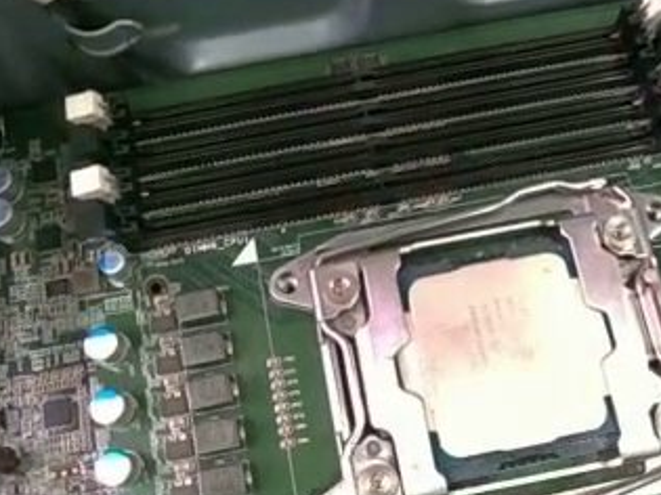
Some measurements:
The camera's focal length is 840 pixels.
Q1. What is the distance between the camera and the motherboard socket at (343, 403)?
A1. Approx. 19.6 centimetres.

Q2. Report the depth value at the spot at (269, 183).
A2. Approx. 21.6 centimetres.

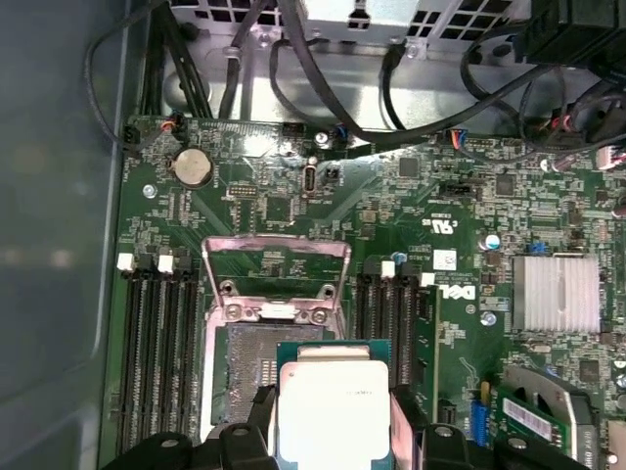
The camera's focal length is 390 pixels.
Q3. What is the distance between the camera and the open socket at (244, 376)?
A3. Approx. 20.7 centimetres.

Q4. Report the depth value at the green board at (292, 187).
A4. Approx. 22.3 centimetres.

